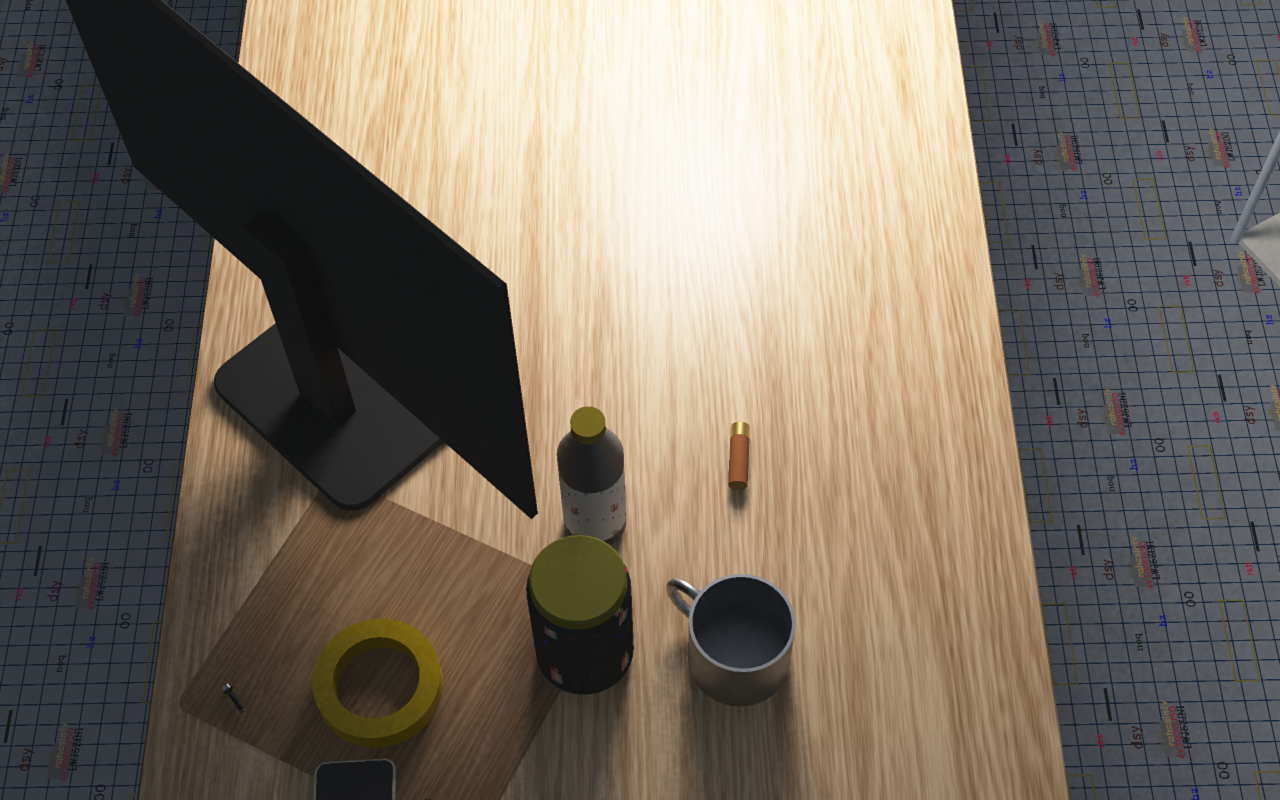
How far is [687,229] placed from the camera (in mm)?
1816

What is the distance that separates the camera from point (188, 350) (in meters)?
2.689

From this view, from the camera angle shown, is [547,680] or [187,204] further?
[187,204]

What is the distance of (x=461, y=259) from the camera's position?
1.229 m

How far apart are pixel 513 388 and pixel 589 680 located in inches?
12.61

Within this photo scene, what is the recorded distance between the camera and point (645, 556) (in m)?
1.622

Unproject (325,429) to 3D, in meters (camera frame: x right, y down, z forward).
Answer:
(-0.302, 0.028, 1.685)

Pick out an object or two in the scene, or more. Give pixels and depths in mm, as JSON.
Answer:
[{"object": "monitor", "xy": [319, 271], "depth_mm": 1492}, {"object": "battery", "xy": [739, 456], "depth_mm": 1655}]

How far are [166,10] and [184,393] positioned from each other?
53.77 inches

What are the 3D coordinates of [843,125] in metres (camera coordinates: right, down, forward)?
(0.219, -0.295, 1.886)

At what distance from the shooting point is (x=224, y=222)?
160.8 centimetres

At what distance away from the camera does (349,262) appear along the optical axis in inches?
55.76

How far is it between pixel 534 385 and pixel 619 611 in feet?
1.129

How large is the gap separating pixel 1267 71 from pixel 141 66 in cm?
210.0

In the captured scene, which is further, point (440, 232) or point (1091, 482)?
point (1091, 482)

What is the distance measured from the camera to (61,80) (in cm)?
297.7

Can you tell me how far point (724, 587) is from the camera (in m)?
1.536

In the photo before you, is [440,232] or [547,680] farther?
[547,680]
